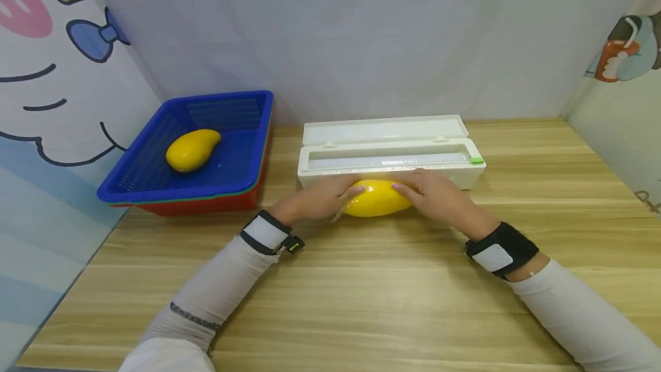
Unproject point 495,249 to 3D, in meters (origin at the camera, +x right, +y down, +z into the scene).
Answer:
(0.205, 0.088, 0.335)

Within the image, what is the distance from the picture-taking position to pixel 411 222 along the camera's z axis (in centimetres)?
48.3

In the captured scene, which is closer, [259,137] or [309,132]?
[259,137]

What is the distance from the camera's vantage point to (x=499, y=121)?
67.7cm

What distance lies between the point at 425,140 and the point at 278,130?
0.38 m

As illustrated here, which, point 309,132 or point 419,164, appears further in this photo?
point 309,132

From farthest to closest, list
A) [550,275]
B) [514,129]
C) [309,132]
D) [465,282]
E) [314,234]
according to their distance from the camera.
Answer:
[514,129] > [309,132] > [314,234] > [465,282] > [550,275]

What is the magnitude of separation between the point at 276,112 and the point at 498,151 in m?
0.55

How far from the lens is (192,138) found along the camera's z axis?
600 millimetres

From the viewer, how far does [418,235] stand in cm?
46.8

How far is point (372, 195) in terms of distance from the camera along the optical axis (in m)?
0.46

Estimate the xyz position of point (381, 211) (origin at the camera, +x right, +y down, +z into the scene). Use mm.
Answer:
(78, 45, 445)

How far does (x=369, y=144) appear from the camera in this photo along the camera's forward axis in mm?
537

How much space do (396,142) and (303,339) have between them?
411 millimetres

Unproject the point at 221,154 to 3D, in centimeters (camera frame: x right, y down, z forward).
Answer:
(-28.0, -9.0, 64.8)

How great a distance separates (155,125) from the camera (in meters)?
0.58

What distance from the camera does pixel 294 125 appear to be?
70.6 cm

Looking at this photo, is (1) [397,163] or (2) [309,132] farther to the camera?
(2) [309,132]

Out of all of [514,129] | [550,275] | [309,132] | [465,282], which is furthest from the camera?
[514,129]

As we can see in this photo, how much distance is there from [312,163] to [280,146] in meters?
0.17

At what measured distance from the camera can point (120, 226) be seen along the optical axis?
1.715 ft

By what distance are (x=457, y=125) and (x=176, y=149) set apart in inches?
23.57

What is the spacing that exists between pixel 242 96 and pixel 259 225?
0.43 metres
